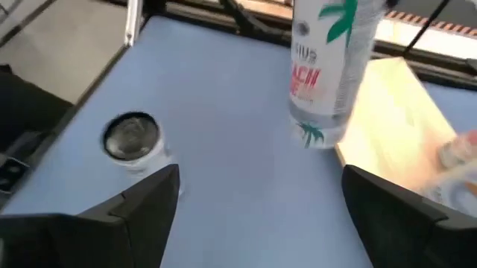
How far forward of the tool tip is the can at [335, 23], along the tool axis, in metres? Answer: 0.069
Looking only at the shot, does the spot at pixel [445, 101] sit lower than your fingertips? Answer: no
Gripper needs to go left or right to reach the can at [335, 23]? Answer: right
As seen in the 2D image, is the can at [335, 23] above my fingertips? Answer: yes
